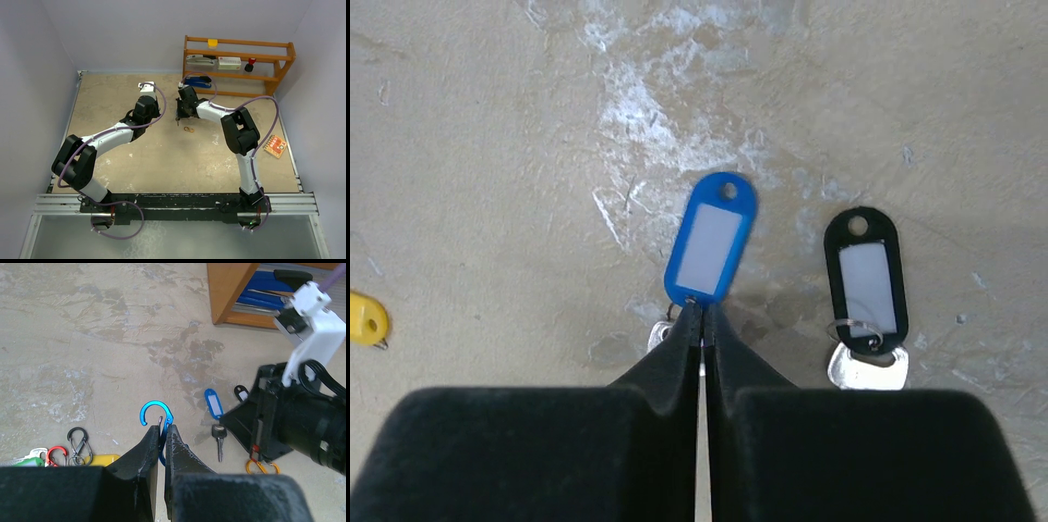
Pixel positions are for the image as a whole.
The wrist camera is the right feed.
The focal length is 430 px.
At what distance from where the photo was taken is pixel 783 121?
0.437 feet

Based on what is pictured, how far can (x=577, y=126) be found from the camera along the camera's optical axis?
14.9 cm

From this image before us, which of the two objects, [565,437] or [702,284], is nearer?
[565,437]

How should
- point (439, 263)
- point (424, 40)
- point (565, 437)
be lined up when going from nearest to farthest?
point (565, 437), point (424, 40), point (439, 263)

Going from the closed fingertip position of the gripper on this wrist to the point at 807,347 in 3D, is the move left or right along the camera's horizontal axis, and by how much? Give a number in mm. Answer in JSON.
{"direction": "right", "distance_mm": 36}

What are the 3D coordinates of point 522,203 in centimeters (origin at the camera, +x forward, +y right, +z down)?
(16.1, -7.0, -2.4)

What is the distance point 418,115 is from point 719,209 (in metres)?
0.123

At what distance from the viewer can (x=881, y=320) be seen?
0.446 ft

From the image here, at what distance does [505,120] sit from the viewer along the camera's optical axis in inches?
6.10

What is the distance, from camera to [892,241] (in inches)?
5.19

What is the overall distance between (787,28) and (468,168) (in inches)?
4.96

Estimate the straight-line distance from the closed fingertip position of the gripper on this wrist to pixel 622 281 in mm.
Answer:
33

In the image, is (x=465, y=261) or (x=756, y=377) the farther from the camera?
(x=465, y=261)

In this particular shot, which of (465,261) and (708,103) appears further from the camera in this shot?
(465,261)

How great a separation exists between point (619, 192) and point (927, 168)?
100 mm

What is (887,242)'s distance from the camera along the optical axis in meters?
0.132

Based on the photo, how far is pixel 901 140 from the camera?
127 mm

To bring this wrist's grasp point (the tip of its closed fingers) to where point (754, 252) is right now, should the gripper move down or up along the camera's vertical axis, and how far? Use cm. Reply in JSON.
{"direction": "up", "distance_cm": 2.1}

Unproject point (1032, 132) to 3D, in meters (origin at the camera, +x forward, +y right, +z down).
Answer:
(0.118, 0.091, -0.038)

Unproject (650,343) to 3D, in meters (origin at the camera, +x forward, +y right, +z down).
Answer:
(0.162, -0.021, 0.029)

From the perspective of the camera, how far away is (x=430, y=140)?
0.164 metres

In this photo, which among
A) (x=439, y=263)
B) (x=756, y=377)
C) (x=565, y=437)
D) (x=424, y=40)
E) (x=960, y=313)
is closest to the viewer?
(x=565, y=437)

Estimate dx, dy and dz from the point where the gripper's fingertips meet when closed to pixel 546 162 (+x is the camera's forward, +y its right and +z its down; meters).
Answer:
(0.005, -0.057, -0.054)

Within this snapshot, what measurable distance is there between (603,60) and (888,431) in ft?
0.475

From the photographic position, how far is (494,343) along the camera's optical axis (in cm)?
17.9

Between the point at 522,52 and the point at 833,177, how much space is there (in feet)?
0.378

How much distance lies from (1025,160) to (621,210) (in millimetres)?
126
